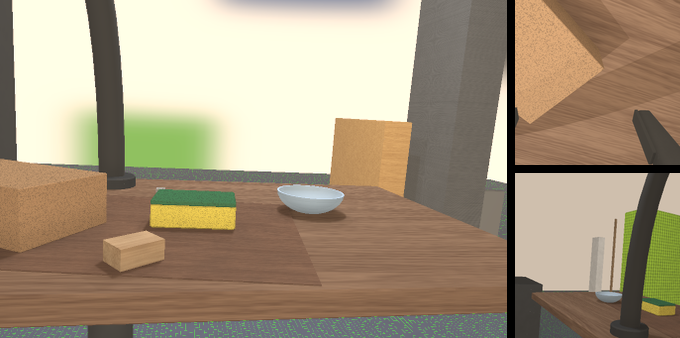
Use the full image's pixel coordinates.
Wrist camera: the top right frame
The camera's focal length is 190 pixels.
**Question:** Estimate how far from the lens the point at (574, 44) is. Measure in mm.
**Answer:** Depth: 195mm.

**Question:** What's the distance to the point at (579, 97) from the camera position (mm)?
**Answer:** I'd say 312mm.

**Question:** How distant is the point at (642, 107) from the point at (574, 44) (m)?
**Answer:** They're about 0.190m apart.

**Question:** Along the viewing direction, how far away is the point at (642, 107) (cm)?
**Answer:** The point at (642, 107) sits about 33.3cm away.

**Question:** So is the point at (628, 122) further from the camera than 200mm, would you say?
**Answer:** yes

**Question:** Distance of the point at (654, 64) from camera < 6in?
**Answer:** no

